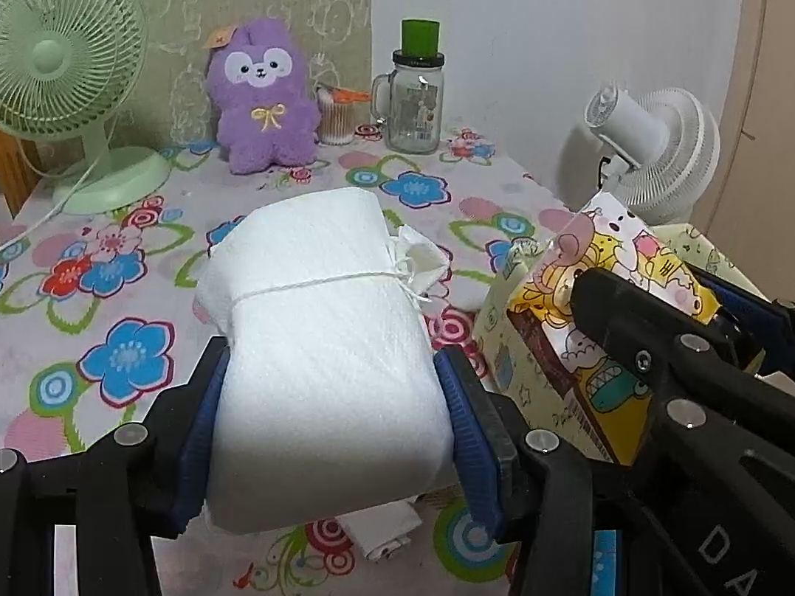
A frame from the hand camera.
> Measured from the small jar at x=407, y=97, is the white cloth at x=334, y=417 up or down in the camera frame?
[A] up
[B] down
[B] down
> In this wrist-camera image, is the green fan at x=54, y=35 farther from the camera than the white cloth at x=334, y=417 or closer to it?
[A] farther
[B] closer
[A] farther
> The small jar at x=407, y=97 stays put; if you carried the green fan at x=54, y=35 there, would you move it right or left across the image?
[A] left
[B] right
[B] right
